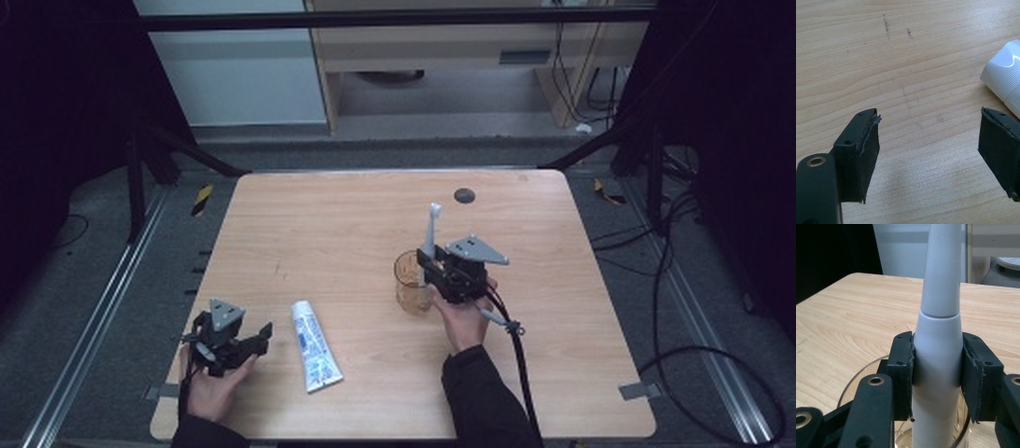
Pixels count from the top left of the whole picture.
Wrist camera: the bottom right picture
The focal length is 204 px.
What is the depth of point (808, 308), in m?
0.454
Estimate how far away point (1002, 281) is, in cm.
158.8
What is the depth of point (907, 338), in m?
0.097
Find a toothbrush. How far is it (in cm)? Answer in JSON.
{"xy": [937, 350], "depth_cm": 8.6}
